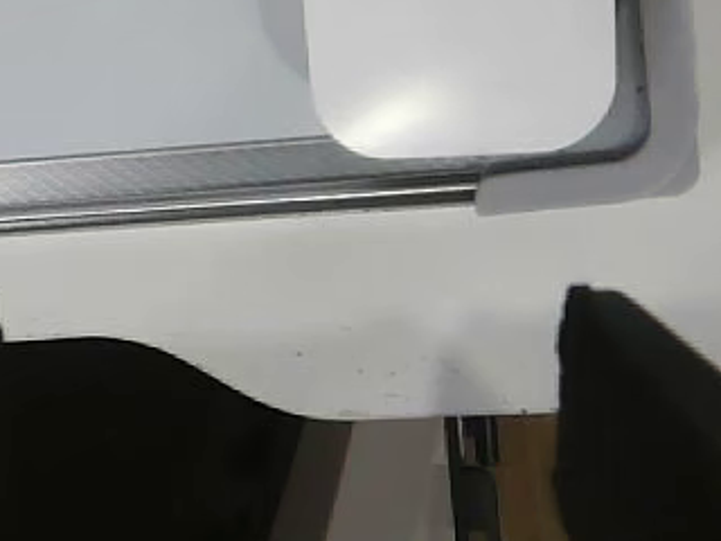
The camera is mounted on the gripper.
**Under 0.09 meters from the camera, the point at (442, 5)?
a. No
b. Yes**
a

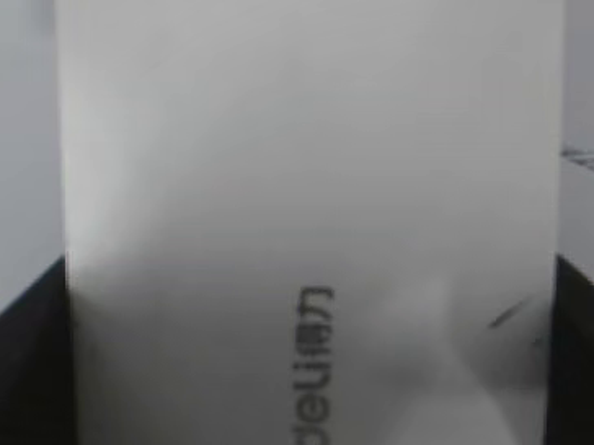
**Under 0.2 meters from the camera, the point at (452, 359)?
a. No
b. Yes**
b

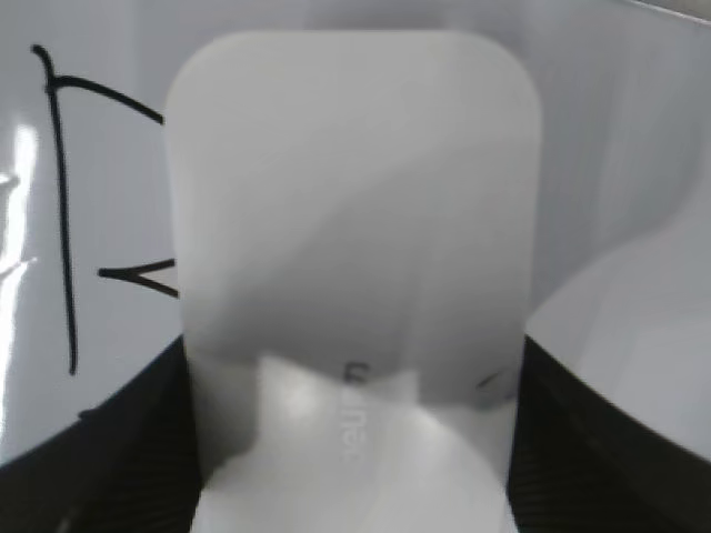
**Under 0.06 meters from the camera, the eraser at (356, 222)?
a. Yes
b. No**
b

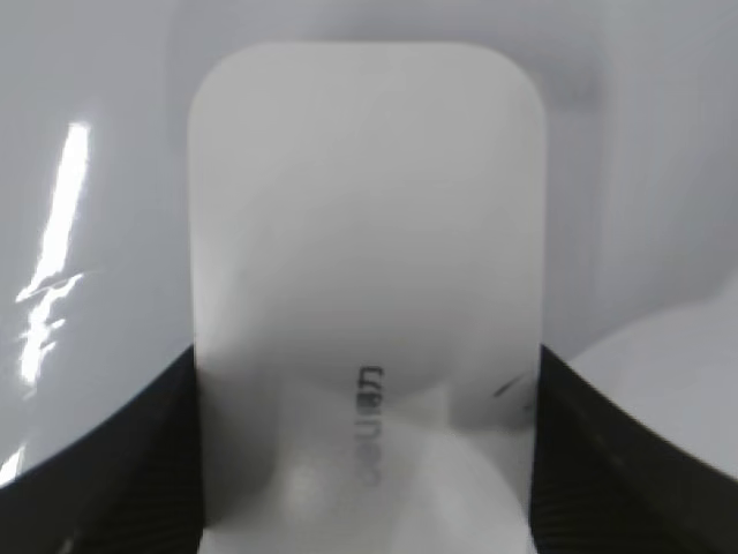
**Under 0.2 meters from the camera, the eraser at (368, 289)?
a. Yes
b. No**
a

